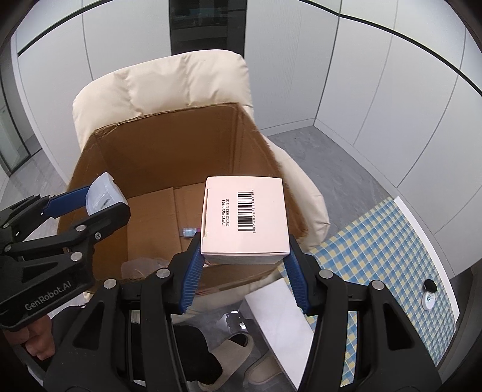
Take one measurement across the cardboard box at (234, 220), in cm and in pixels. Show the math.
Real span ≈ 5.0 cm
Opposite edges: (202, 220), (286, 220)
Apparent span = 286 - 202 = 84 px
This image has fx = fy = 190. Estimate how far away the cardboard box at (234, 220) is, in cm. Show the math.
Depth = focal length * real span / apparent span = 190 * 5.0 / 84 = 11.3 cm
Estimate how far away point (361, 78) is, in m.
0.884
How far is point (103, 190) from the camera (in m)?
0.127
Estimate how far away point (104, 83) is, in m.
0.322
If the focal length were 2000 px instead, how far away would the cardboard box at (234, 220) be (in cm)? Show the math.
Depth = focal length * real span / apparent span = 2000 * 5.0 / 84 = 119.0 cm
